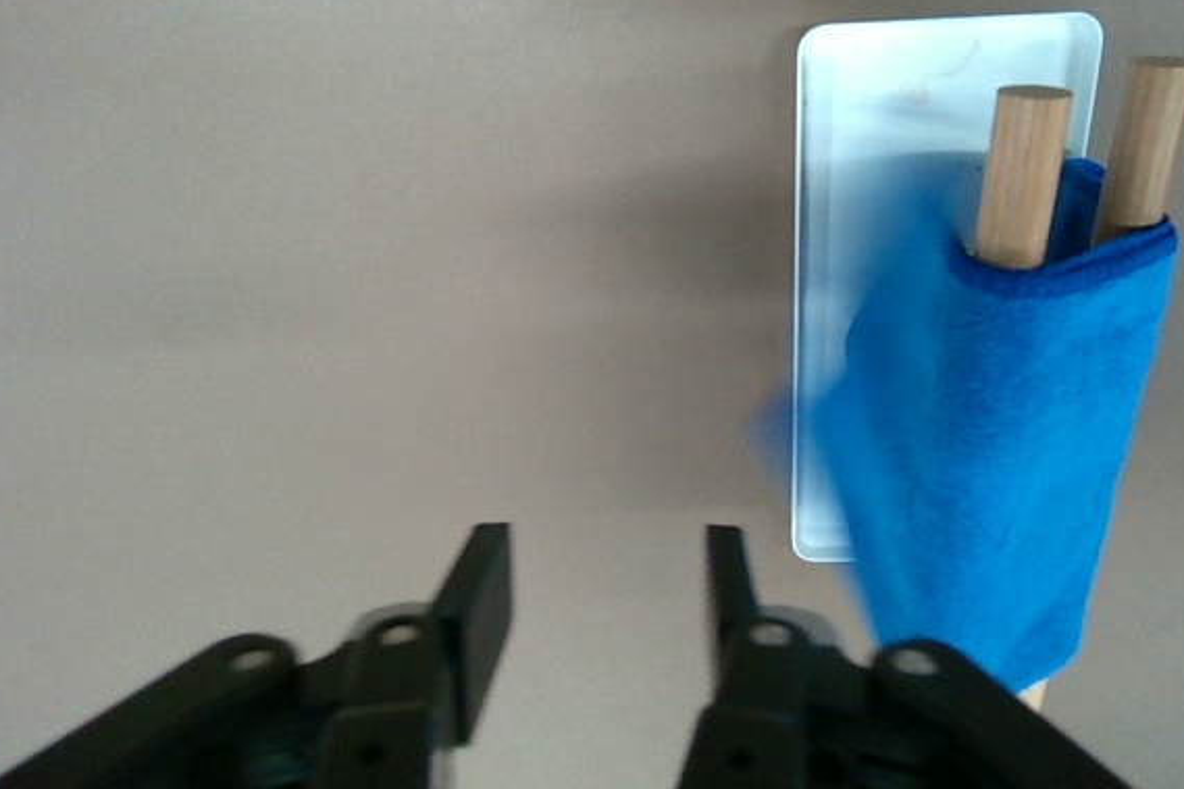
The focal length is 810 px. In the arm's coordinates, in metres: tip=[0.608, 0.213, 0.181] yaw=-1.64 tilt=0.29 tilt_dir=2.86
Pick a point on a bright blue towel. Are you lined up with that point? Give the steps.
Bright blue towel: pixel (974, 423)
Spot straight below the gripper: (656, 287)
Gap right in the picture ≈ 0.087 m
Gap up in the picture ≈ 0.014 m (measured in the arm's xy plane; from this camera angle, the point appears below the landing spot)
Picture right, in the arm's axes = (cos(yaw), sin(yaw)) = (cos(-1.64), sin(-1.64)) = (-0.069, -0.998)
Picture up, in the arm's axes = (-sin(yaw), cos(yaw)) = (0.998, -0.069)
Move = gap right × picture right + gap up × picture up = 0.087 × (-0.069, -0.998) + 0.014 × (0.998, -0.069) = (0.008, -0.088) m
Target = tip + move = (0.608, 0.213) + (0.008, -0.088) = (0.616, 0.125) m
Length of the move = √(0.008² + (-0.088)²) = 0.088 m
Lined up (within 0.02 m)? 0.088 ≥ 0.02, so no
